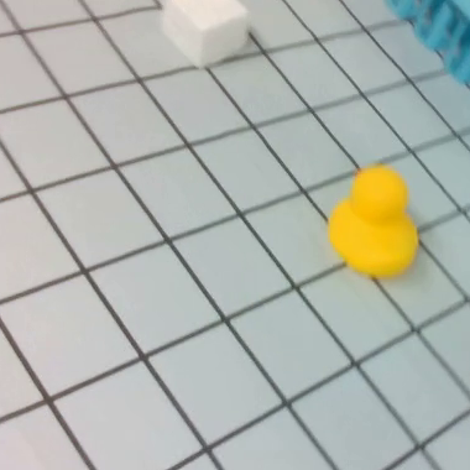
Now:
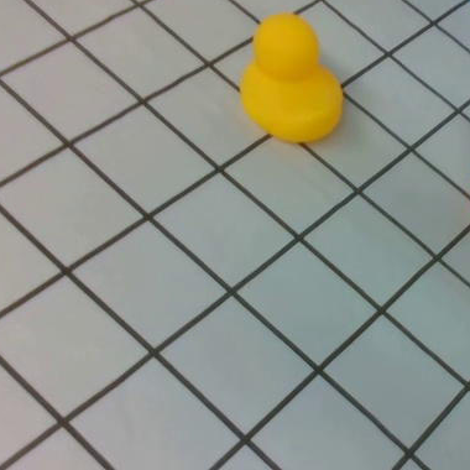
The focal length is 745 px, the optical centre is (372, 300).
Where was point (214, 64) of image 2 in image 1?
[308, 193]
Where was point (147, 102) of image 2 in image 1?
[244, 215]
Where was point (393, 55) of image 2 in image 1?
[467, 213]
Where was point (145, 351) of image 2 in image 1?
[199, 447]
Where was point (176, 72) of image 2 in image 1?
[273, 193]
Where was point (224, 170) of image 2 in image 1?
[299, 288]
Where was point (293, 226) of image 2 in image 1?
[352, 352]
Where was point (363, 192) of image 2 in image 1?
[420, 331]
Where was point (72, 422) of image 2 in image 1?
out of view
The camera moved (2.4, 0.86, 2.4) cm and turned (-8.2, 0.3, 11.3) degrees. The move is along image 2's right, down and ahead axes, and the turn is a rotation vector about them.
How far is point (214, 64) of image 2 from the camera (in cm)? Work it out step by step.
Same point in image 1: (308, 193)
Lens distortion: small
Without the rotation = (308, 193) rotated by (8.2, -0.3, -11.3) degrees = (271, 97)
Disparity in x = 271 - 214 = 57 px
Pixels from centre = 271 - 372 = -101 px
Depth = (focal length * move right - pixels from centre * move ahead) / disparity = (745 * 2.4 - (-101) * 2.4) / 57 = (1788 - (-242.4)) / 57 = 2030.4 / 57 = 35.6 cm
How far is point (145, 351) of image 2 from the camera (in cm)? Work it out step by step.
Same point in image 1: (199, 447)
Lens distortion: small
Without the rotation = (199, 447) rotated by (8.2, -0.3, -11.3) degrees = (220, 370)
Disparity in x = 220 - 145 = 75 px
Pixels from centre = 220 - 372 = -152 px
Depth = (focal length * move right - pixels from centre * move ahead) / disparity = (745 * 2.4 - (-152) * 2.4) / 75 = (1788 - (-364.8)) / 75 = 2152.8 / 75 = 28.7 cm
